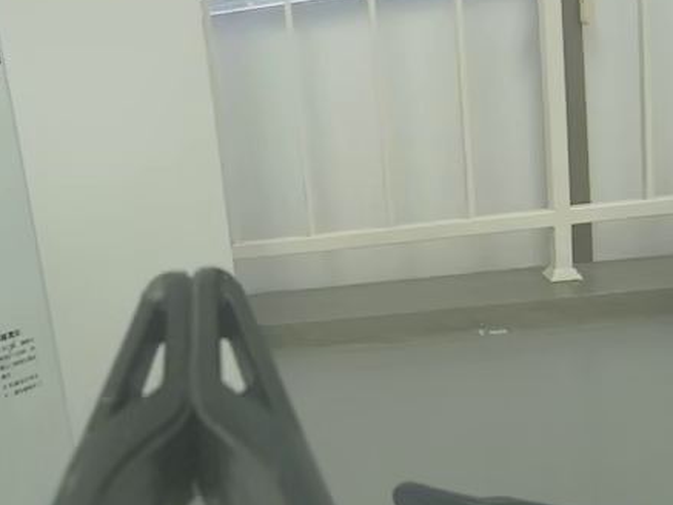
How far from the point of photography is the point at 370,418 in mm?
1313

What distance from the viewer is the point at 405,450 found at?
1.21 metres

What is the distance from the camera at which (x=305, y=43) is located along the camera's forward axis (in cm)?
150.9

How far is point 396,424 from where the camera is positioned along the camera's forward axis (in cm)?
127.9

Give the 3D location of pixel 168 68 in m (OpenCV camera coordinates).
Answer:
(-0.257, -0.280, 1.123)

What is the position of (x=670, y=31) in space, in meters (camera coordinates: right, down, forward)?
(0.641, -0.429, 1.549)

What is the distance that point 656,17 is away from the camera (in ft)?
5.06

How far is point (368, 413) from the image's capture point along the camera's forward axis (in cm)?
132.5

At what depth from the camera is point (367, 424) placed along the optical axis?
129.7cm

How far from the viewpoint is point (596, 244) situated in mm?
1608

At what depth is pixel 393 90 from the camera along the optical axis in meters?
1.55
